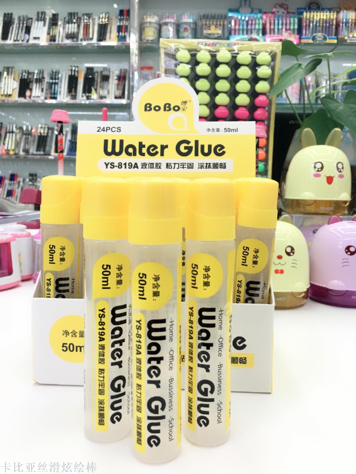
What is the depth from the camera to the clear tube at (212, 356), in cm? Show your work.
Edges: (211, 241), (205, 446)
True size parallel to the image plane ≈ 11.9 cm
Apparent size = √((211 - 205)² + (446 - 241)²) = 205 px
Focal length ≈ 400 px
Distance = focal length × true size / apparent size = 400 × 11.9 / 205 = 23.2 cm
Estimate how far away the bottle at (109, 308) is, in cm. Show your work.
Edges: (106, 177), (107, 441)
True size parallel to the image plane ≈ 15.4 cm
Apparent size = √((107 - 106)² + (441 - 177)²) = 264 px
Distance = focal length × true size / apparent size = 400 × 15.4 / 264 = 23.3 cm
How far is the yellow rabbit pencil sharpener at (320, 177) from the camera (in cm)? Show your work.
Edges: (308, 128), (308, 215)
True size parallel to the image plane ≈ 11.9 cm
Apparent size = 215 - 128 = 87 px
Distance = focal length × true size / apparent size = 400 × 11.9 / 87 = 54.7 cm
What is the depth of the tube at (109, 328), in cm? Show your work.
Edges: (107, 240), (107, 442)
True size parallel to the image plane ≈ 11.8 cm
Apparent size = 442 - 240 = 202 px
Distance = focal length × true size / apparent size = 400 × 11.8 / 202 = 23.4 cm
